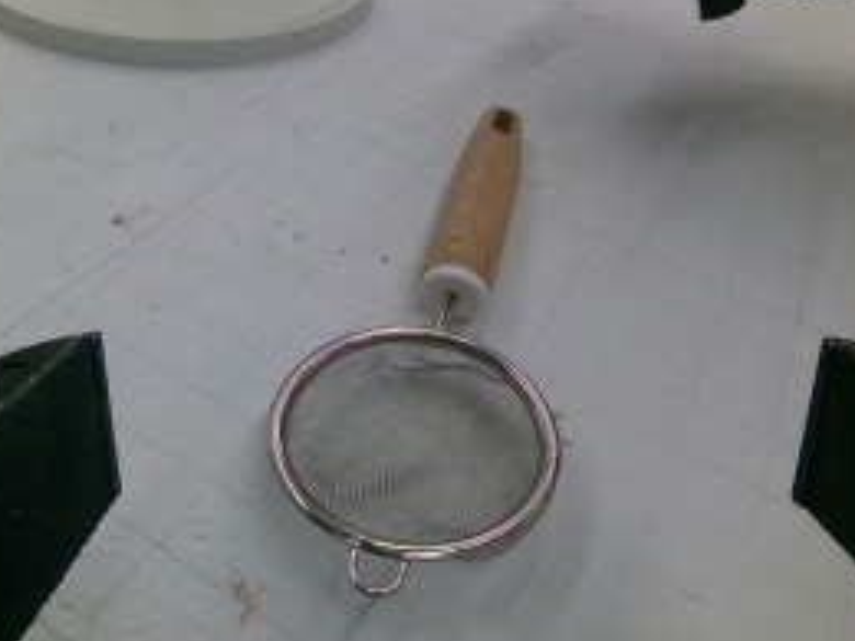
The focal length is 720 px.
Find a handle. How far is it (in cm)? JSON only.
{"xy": [475, 218], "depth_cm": 22.8}
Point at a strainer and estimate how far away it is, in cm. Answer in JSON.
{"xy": [412, 422], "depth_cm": 19.3}
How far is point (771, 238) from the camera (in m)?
0.28
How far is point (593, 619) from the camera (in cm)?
16.0
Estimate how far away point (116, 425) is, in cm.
18.0
